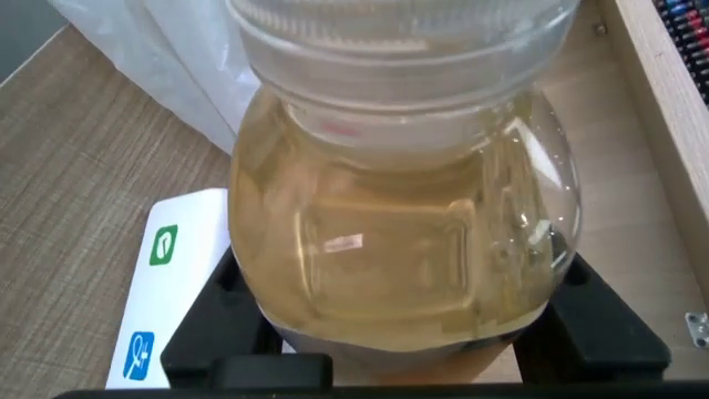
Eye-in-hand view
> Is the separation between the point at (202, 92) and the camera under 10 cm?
No
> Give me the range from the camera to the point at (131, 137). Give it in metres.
Looks like 0.183 m.
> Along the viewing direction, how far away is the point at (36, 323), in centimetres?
13.9 cm or so.
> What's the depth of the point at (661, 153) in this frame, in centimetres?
Depth: 31.4 cm.
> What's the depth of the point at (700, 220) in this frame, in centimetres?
Maybe 26.3 cm.
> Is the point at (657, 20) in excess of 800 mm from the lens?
No
